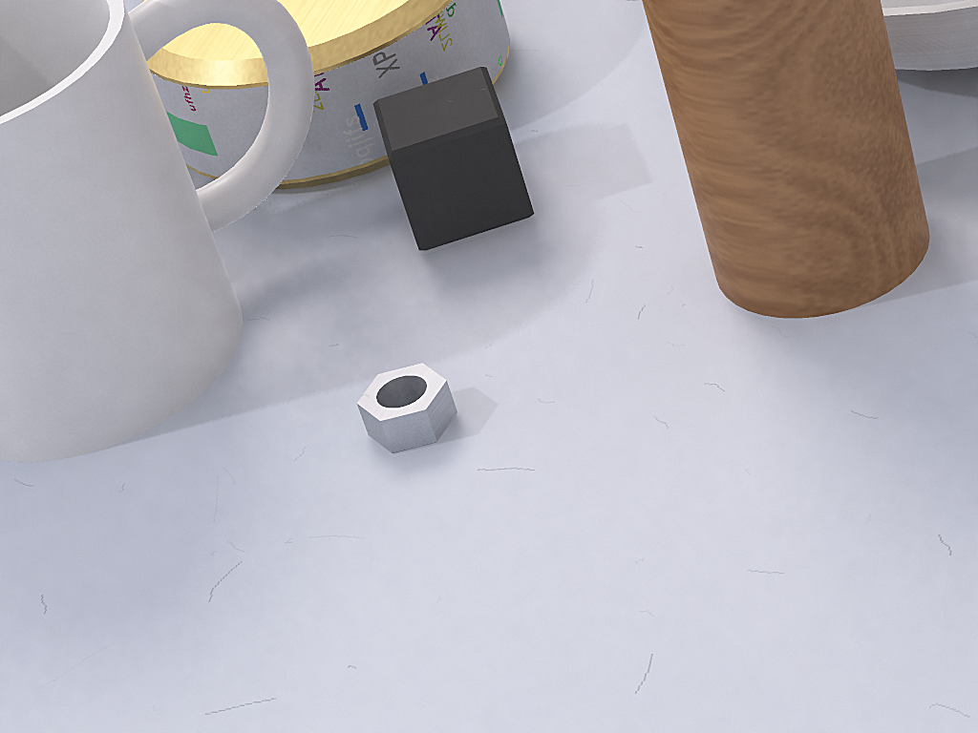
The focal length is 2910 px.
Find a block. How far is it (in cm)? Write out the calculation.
Position in the image: (453, 158)
Edge pixels: (428, 83), (477, 233)
Span in pixels = √((477 - 428)² + (233 - 83)²) = 158 px
Actual span ≈ 3.5 cm
Distance from the camera = focal length × actual span / span in pixels = 2910 × 3.5 / 158 = 64.5 cm
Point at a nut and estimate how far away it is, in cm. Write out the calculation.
Position in the image: (407, 408)
Edge pixels: (362, 419), (452, 396)
Span in pixels = √((452 - 362)² + (419 - 396)²) = 93 px
Actual span ≈ 1.8 cm
Distance from the camera = focal length × actual span / span in pixels = 2910 × 1.8 / 93 = 56.3 cm
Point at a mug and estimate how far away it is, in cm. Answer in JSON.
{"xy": [119, 218], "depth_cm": 58.1}
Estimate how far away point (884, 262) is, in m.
0.570
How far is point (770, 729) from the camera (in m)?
0.483
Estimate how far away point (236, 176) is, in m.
0.629
